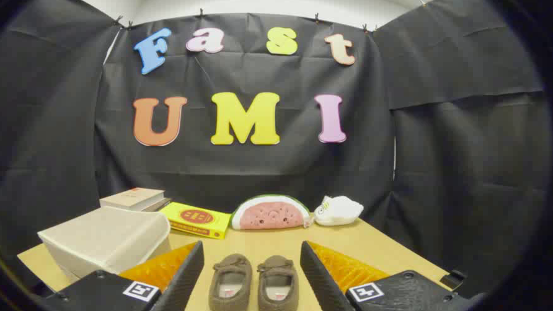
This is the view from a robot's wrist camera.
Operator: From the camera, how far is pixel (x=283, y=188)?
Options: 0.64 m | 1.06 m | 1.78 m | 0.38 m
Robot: 1.06 m
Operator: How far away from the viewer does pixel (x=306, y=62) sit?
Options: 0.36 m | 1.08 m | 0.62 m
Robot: 1.08 m
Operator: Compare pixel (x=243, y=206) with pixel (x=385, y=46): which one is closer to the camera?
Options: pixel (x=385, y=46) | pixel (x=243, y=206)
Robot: pixel (x=243, y=206)
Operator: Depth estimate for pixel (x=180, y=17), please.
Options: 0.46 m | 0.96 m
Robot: 0.96 m
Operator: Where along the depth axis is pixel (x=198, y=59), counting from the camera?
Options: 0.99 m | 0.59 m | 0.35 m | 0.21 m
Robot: 0.99 m
